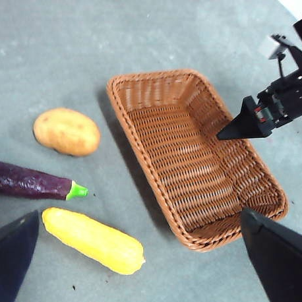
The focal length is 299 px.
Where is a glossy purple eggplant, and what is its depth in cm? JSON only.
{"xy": [7, 178], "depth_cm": 36.5}
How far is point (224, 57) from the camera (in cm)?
70.1
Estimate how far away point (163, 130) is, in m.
0.519
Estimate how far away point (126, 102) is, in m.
0.503
